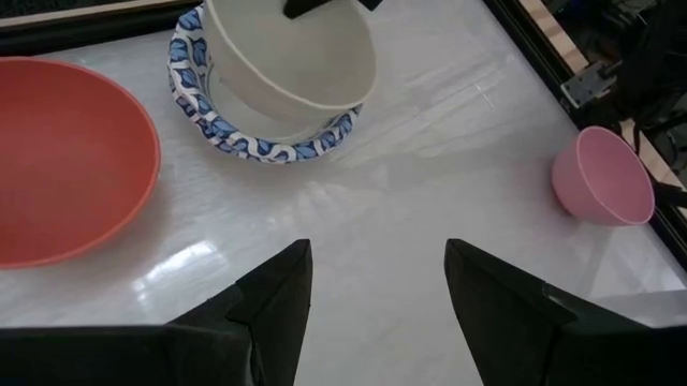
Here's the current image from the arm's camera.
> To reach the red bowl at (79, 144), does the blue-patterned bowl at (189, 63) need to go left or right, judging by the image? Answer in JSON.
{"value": "left"}
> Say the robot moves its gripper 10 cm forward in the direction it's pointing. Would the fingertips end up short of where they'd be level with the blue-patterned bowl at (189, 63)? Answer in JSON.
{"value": true}
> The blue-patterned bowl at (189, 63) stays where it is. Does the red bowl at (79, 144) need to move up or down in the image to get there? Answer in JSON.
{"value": "up"}
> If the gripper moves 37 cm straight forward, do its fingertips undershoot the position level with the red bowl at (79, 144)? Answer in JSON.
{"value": false}
